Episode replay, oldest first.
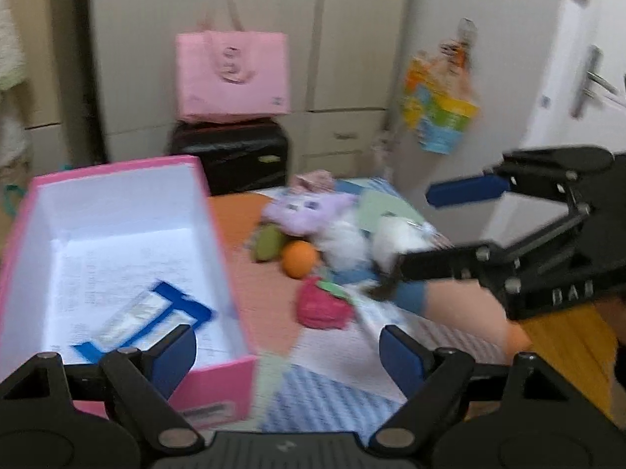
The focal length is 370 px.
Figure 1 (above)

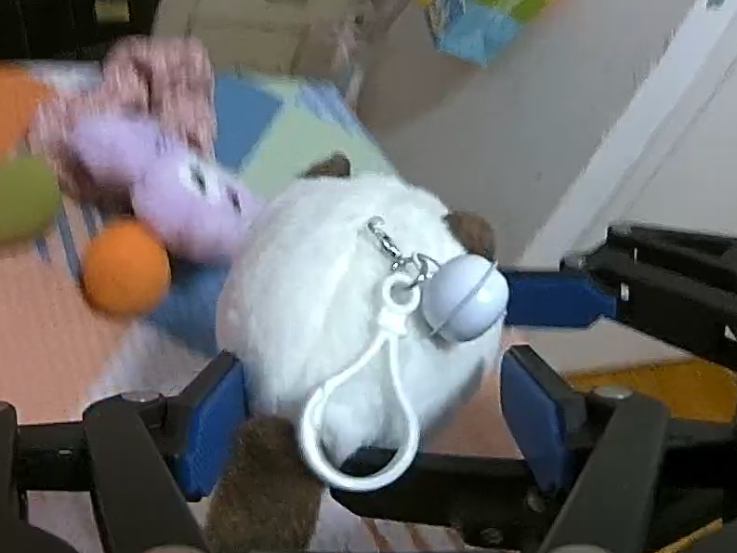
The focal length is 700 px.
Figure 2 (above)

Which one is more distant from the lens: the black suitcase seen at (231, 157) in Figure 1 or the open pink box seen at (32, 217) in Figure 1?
The black suitcase
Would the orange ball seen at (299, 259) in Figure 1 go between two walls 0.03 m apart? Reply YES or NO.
NO
